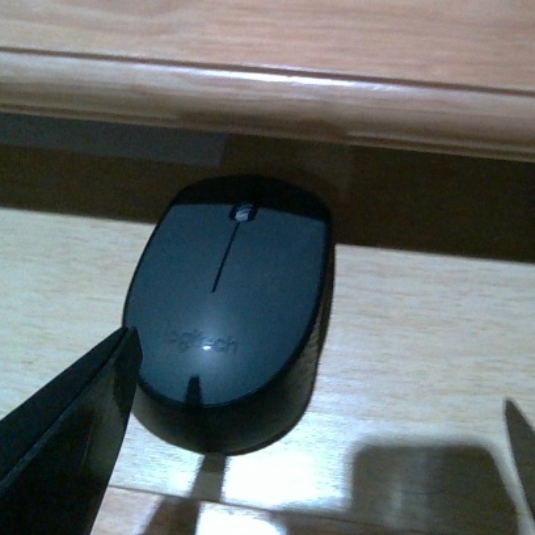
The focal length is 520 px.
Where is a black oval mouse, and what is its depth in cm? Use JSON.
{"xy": [227, 293], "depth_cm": 15.5}
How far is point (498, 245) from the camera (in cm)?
18.9
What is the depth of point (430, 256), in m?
0.19
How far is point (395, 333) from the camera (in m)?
0.17
